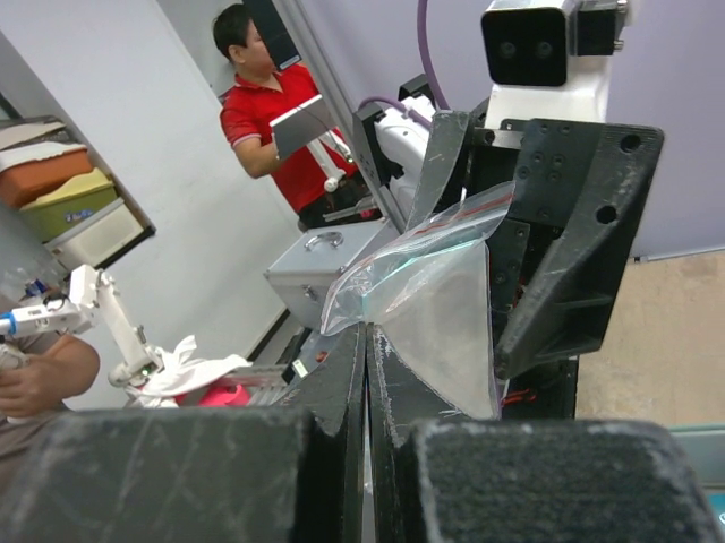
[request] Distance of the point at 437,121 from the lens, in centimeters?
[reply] Depth: 24.0 centimeters.
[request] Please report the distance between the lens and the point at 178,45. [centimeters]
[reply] Estimated at 243.9 centimeters.
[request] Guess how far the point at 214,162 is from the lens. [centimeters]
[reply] About 253.3 centimeters.
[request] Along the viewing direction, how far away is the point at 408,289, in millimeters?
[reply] Looks like 170 millimeters.
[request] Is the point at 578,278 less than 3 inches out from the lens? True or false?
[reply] false
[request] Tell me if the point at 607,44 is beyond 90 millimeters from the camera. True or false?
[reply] true
